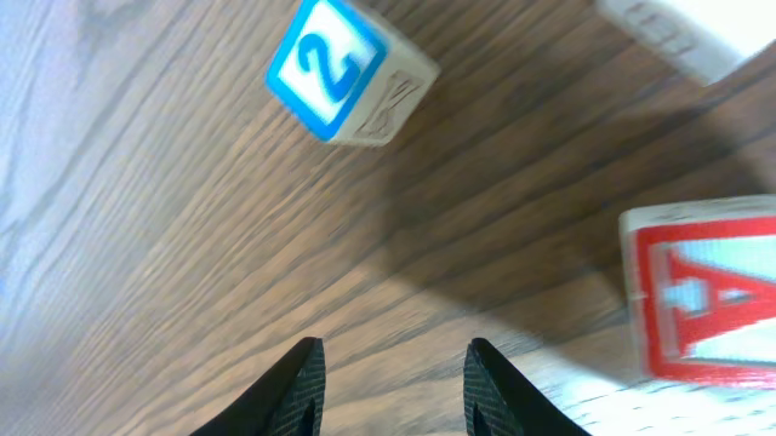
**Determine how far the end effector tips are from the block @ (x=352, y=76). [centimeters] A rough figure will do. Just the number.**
7

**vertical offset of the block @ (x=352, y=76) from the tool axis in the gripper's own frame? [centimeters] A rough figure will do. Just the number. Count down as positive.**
-6

